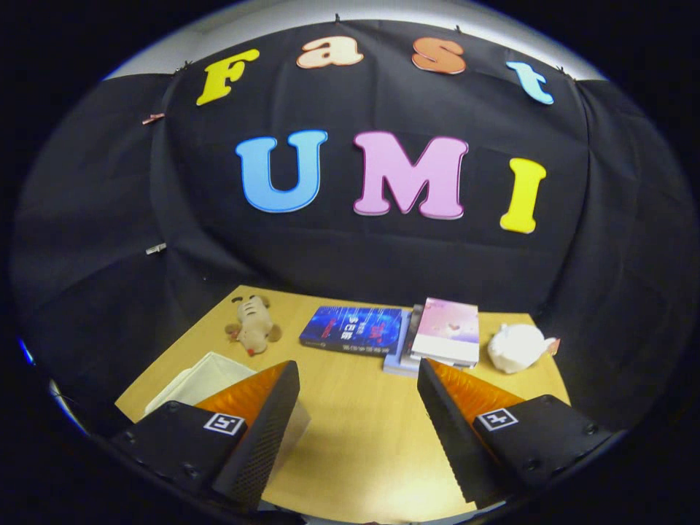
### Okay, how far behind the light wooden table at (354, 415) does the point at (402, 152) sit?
10.0 inches

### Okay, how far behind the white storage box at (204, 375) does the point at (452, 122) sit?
8.9 inches

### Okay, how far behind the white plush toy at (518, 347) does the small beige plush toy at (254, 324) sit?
8.1 inches

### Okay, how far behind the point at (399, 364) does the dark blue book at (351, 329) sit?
4.1 inches

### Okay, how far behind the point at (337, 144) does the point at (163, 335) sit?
5.1 inches

